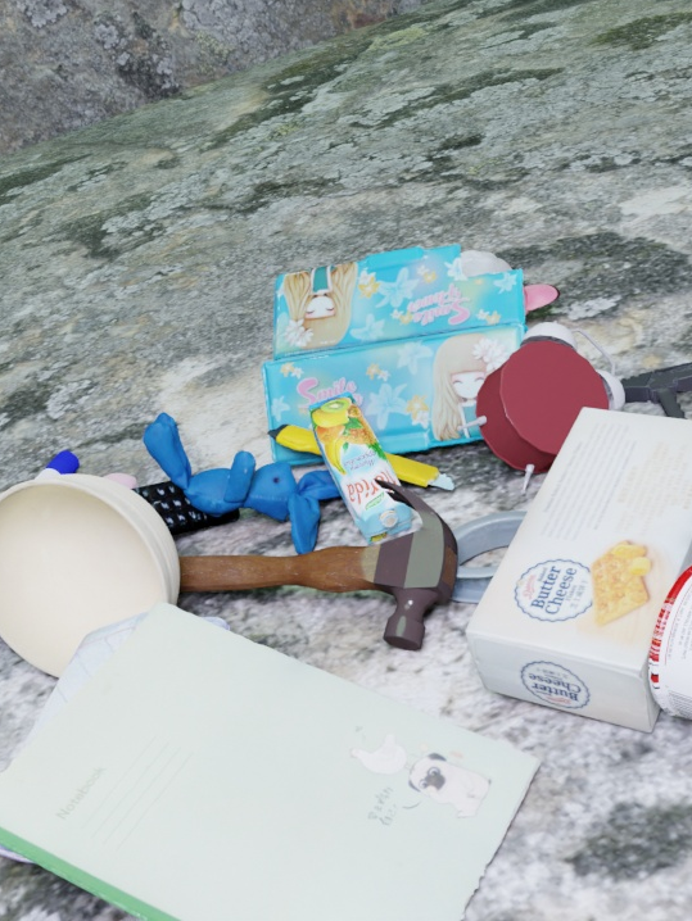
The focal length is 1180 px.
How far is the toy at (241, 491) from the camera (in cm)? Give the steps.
Edges: (143, 439), (320, 514)
True span ≈ 14.9 cm
Apparent span = √((320 - 143)² + (514 - 439)²) = 192 px
Depth = focal length · true span / apparent span = 1180 · 14.9 / 192 = 91.6 cm
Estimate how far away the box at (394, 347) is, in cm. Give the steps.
Edges: (273, 327), (525, 327)
True span ≈ 21.1 cm
Apparent span = 525 - 273 = 252 px
Depth = focal length · true span / apparent span = 1180 · 21.1 / 252 = 98.8 cm
